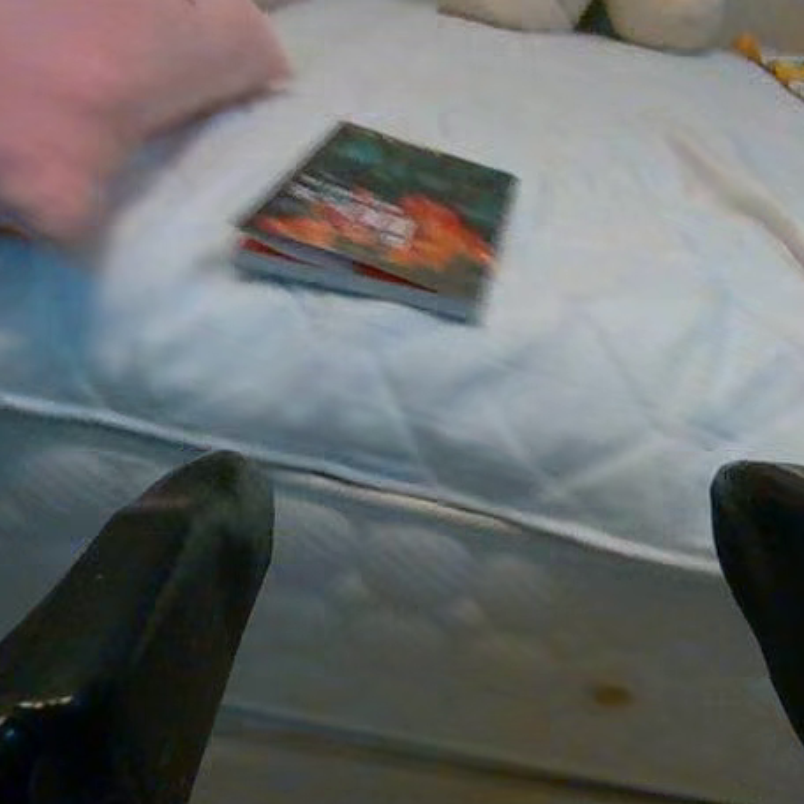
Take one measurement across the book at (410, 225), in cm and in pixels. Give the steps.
Real span ≈ 14.2 cm
Opposite edges: (271, 192), (498, 246)
Apparent span = √((498 - 271)² + (246 - 192)²) = 233 px
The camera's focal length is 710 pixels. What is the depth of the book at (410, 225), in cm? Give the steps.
Depth = focal length × real span / apparent span = 710 × 14.2 / 233 = 43.3 cm
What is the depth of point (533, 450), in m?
0.37
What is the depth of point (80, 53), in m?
0.36
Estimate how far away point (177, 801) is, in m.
0.07
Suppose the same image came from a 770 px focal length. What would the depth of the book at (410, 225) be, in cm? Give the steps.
Depth = focal length × real span / apparent span = 770 × 14.2 / 233 = 46.9 cm
